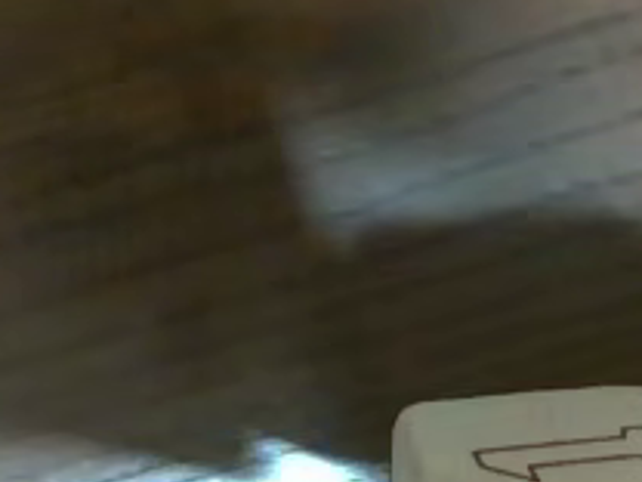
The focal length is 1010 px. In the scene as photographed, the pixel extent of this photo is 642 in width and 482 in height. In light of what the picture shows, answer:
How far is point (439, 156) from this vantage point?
0.326 feet

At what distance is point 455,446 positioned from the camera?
0.099 metres

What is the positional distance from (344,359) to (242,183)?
0.022 metres

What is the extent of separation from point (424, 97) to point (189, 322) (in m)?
0.032

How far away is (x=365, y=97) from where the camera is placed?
0.096 metres

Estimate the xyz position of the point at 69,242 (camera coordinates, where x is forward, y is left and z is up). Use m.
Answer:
(0.097, 0.024, 0.000)

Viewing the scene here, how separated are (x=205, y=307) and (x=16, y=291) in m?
0.018

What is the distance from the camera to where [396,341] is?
0.105m

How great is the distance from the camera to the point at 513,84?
9.8cm

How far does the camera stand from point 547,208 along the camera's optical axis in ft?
0.336

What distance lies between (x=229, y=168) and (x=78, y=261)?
0.017m

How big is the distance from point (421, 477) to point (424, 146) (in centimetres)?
3.2

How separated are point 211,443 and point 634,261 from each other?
0.049 meters

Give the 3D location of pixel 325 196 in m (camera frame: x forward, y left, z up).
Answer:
(0.099, 0.000, 0.004)

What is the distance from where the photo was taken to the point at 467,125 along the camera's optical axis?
3.88 inches

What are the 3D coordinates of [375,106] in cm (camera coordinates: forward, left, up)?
(9.7, -0.5, 1.3)

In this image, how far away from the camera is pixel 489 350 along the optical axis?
0.107 m

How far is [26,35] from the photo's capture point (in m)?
0.090
